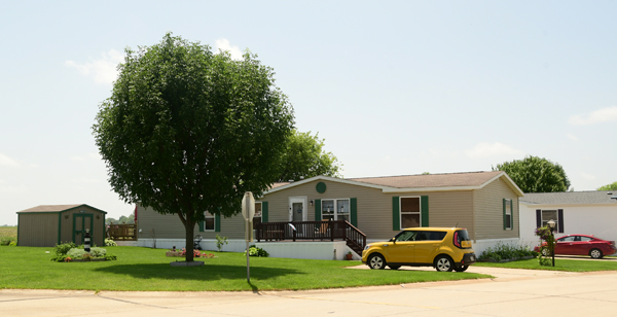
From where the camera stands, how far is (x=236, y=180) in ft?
64.2

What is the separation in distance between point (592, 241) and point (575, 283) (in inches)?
631

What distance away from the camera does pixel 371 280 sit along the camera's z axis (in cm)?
1602

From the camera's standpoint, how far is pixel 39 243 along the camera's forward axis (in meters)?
34.6

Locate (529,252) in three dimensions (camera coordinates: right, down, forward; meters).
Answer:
(11.42, 4.87, 29.39)

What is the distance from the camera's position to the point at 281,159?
69.5ft

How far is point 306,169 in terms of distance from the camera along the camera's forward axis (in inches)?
2237

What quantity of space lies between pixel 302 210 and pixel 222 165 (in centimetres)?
1205

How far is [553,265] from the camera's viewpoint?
74.5 feet

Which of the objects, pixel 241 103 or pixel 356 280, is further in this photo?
pixel 241 103

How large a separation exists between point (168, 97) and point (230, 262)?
7.13 metres

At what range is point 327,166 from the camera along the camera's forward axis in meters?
59.1

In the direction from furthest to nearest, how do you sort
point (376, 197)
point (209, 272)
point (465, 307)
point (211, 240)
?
1. point (211, 240)
2. point (376, 197)
3. point (209, 272)
4. point (465, 307)

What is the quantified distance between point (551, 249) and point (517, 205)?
9.06m

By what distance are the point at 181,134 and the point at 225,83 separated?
2259 mm

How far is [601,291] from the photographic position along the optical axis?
1420cm

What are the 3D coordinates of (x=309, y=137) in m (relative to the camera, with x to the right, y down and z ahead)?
(0.05, -2.15, 57.91)

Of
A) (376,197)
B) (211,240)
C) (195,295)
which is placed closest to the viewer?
(195,295)

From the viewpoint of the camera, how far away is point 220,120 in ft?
62.1

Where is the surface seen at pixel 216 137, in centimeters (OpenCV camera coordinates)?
(-309, -71, 1906)

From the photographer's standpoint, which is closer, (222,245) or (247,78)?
(247,78)

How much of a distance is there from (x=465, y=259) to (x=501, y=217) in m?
10.7

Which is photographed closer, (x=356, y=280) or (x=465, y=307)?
(x=465, y=307)
